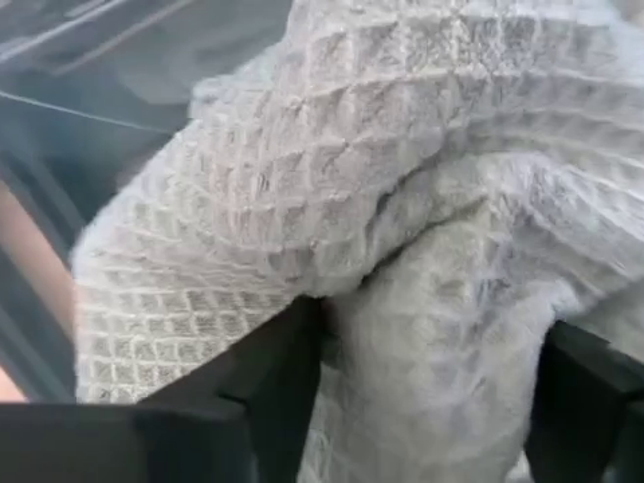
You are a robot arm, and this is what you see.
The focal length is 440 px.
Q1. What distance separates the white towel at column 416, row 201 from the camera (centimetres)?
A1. approximately 7.4 centimetres

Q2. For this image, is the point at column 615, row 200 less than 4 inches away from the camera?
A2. yes

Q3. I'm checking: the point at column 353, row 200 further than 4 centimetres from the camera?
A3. yes

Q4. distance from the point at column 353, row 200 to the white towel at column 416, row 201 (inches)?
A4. approximately 0.4 inches

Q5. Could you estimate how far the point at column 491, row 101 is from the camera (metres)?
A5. approximately 0.070 metres

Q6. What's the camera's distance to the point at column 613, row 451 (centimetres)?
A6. approximately 5.6 centimetres

